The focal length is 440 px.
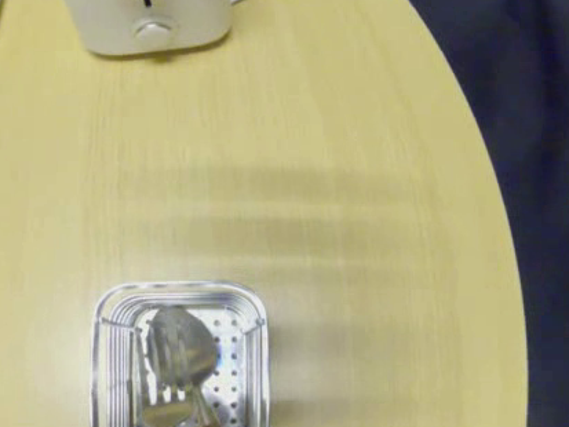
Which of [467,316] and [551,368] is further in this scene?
[551,368]

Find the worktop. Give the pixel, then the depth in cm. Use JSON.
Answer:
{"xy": [250, 167], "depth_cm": 31.7}

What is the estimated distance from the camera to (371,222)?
12.29 inches

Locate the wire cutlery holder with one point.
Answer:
[112,387]

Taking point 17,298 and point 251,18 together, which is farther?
point 251,18

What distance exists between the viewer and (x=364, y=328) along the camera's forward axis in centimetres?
28.0

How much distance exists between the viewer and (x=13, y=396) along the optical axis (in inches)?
8.94

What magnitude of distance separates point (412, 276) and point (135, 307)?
0.189m

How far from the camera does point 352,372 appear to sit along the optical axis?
26.6cm

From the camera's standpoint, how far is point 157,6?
28.8cm

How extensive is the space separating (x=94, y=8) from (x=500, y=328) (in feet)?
1.306

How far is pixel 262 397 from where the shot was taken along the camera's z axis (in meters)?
0.248

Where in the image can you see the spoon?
(183, 349)

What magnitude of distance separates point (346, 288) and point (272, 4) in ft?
1.054

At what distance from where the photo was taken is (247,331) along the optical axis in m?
0.263

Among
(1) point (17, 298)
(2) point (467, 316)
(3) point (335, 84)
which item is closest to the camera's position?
(1) point (17, 298)

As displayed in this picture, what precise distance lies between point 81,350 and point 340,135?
0.258 metres

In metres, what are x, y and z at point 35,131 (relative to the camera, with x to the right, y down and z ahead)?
(-0.189, -0.086, 0.310)

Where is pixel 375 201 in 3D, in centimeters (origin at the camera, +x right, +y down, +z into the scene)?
(6.6, -1.2, 32.0)

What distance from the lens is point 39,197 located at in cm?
28.8
